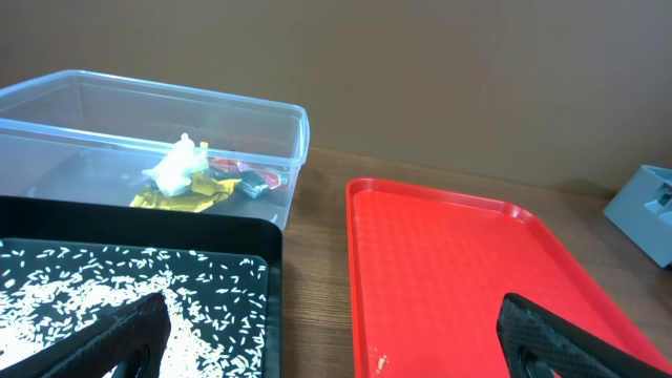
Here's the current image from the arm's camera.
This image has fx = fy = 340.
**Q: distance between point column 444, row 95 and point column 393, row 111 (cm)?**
Around 9.0 cm.

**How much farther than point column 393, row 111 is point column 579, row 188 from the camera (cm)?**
Around 8.9 cm.

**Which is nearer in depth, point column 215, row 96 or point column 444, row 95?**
Point column 215, row 96.

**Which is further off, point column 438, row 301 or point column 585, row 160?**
Point column 585, row 160.

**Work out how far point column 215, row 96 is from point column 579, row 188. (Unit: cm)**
Around 69.5 cm.

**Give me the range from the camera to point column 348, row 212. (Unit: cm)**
Around 42.6 cm.

